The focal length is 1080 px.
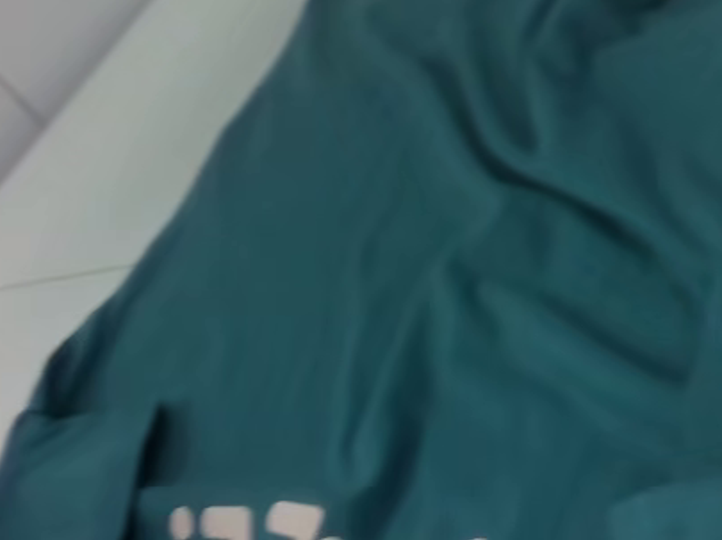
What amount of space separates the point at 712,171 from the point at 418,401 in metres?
0.138

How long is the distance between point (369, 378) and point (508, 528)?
0.373ft

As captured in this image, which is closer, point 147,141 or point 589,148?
point 589,148

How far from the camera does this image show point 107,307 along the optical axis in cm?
62.1

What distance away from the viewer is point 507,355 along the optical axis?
0.391 metres

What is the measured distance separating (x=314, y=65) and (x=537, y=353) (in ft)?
1.211

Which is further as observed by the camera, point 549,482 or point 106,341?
point 106,341

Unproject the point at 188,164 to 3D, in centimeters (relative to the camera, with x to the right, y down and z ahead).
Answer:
(-11.4, -7.0, 73.2)

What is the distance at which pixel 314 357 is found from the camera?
0.471 meters

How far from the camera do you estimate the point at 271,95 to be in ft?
2.331

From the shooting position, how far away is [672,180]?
40.2cm

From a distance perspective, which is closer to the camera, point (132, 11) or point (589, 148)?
point (589, 148)

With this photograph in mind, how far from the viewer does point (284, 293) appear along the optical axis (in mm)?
526

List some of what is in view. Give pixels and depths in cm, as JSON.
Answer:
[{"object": "shirt", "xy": [573, 307], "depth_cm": 38.7}]

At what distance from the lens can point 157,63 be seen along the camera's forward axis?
93.8 cm

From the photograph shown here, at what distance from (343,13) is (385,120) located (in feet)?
0.516

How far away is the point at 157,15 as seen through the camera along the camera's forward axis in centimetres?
105.1

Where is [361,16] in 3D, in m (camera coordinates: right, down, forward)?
(0.000, -0.159, 0.684)
